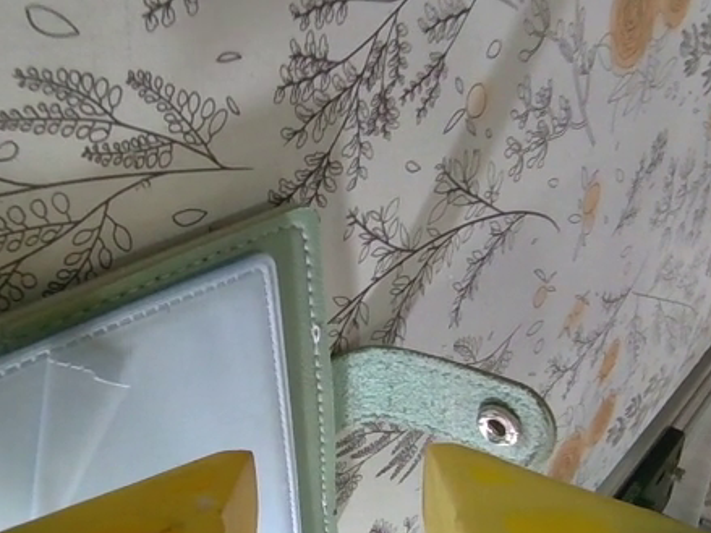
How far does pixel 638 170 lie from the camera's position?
264mm

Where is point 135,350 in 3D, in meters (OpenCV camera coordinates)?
(-0.034, 0.013, 0.098)

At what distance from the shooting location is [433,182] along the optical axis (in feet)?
0.513

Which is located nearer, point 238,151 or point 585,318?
point 238,151

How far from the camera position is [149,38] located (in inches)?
3.60

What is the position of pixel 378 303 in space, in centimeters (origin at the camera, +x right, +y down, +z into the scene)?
(0.5, 0.9, 15.5)

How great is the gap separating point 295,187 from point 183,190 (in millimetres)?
26

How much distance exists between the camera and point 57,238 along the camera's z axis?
90 mm

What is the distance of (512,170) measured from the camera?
7.28 inches

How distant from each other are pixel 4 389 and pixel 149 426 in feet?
0.085

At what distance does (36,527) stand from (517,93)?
153mm

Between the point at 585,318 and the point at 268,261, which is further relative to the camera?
the point at 585,318

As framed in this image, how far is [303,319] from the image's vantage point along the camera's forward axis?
12.5 centimetres

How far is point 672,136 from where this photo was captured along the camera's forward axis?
28.5cm

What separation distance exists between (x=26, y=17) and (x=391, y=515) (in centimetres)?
16.4

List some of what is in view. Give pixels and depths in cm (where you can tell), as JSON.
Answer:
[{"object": "snap strap", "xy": [454, 405], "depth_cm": 14.4}, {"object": "clear inner pocket", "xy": [130, 392]}]

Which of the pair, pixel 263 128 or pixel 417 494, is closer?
pixel 263 128

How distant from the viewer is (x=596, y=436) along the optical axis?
0.332 m
